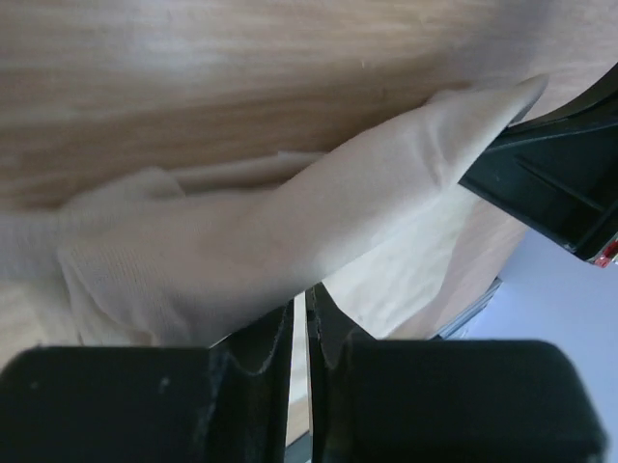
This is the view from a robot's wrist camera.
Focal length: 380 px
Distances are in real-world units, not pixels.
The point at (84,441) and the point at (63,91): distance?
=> 3.8 inches.
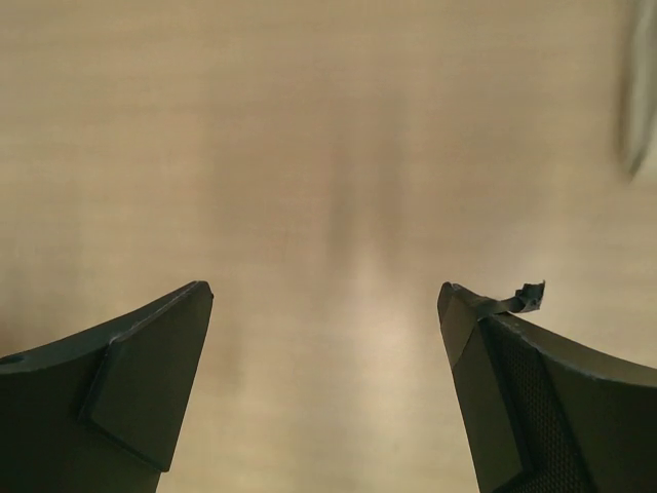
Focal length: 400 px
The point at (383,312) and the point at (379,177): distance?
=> 4.2 inches.
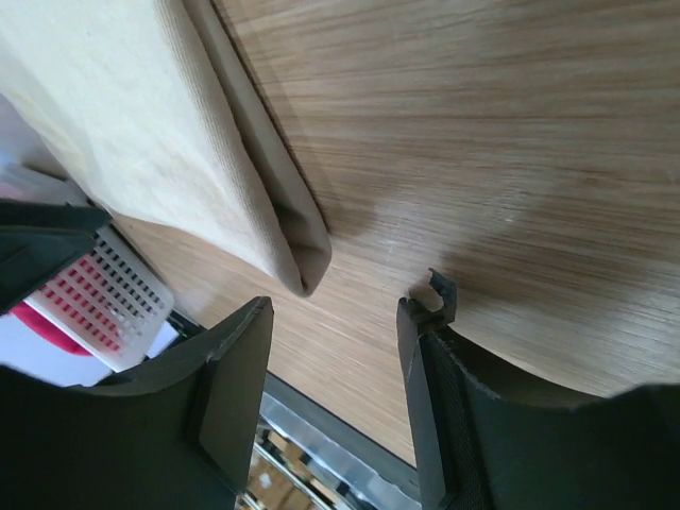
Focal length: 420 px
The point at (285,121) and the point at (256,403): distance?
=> 3.3 inches.
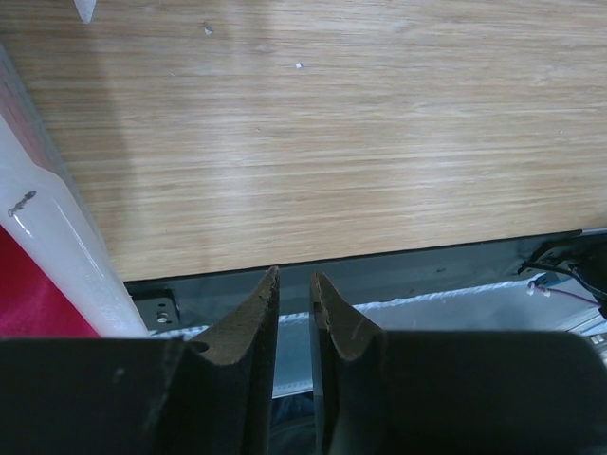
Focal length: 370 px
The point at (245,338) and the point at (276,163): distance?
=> 6.6 inches.
